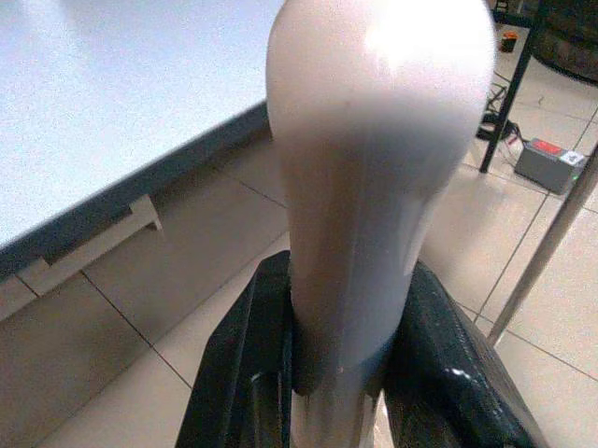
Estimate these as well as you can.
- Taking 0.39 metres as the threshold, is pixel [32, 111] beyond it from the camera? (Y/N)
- N
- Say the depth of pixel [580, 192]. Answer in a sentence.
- I'd estimate 0.37 metres.
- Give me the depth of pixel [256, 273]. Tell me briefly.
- Roughly 0.08 metres from the viewpoint.
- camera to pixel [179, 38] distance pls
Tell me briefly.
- Close to 0.29 metres.
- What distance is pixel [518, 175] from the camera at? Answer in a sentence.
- I'd say 1.19 metres.
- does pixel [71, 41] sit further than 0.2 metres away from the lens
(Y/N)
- Y
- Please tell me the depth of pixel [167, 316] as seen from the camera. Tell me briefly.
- 0.89 metres or so.
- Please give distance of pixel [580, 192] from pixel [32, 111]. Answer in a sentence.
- I'd say 0.46 metres.
